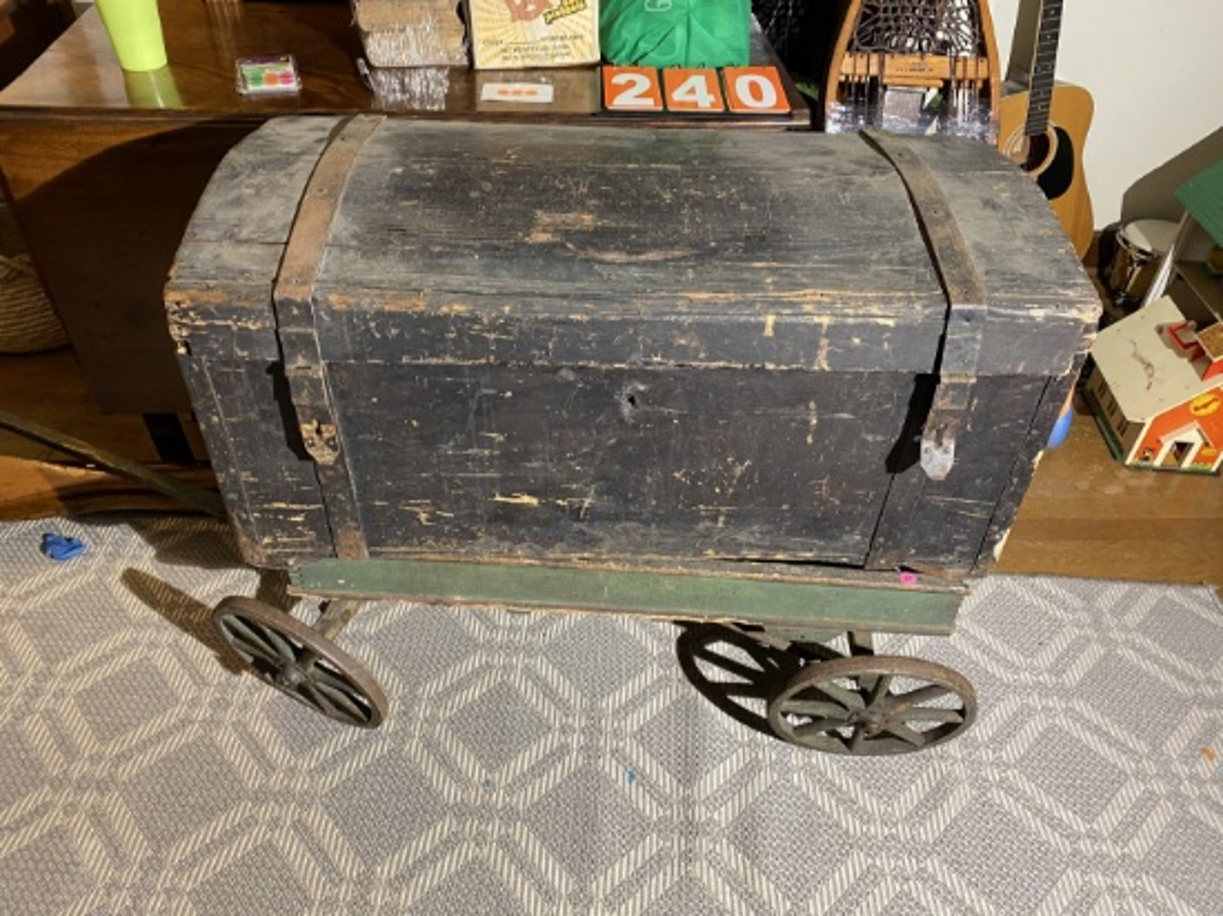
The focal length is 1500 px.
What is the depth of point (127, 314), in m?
2.152
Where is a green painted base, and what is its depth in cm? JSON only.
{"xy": [645, 594], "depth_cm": 182.1}
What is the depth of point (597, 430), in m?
1.672
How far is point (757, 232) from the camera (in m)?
1.639
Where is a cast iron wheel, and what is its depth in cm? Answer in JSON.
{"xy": [872, 705], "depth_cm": 187.4}
